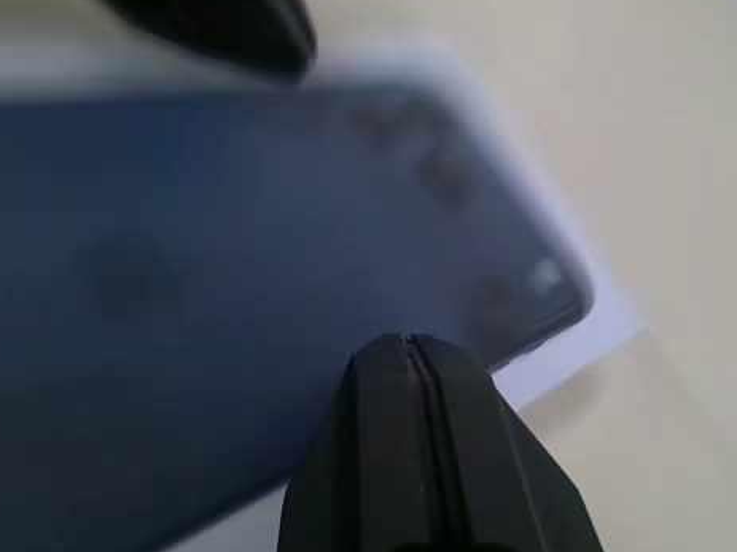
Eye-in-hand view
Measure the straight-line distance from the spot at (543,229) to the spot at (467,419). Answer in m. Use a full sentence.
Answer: From the spot at (543,229) to the spot at (467,419) it is 0.095 m.
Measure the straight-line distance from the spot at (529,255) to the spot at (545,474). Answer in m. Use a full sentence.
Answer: From the spot at (529,255) to the spot at (545,474) it is 0.081 m.
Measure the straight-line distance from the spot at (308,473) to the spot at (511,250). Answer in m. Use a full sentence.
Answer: From the spot at (308,473) to the spot at (511,250) it is 0.086 m.
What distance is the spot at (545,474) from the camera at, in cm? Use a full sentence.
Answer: The range from the camera to the spot at (545,474) is 6.7 cm.
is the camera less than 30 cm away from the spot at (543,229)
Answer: yes
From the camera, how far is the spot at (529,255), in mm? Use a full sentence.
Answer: The spot at (529,255) appears at a camera distance of 143 mm.
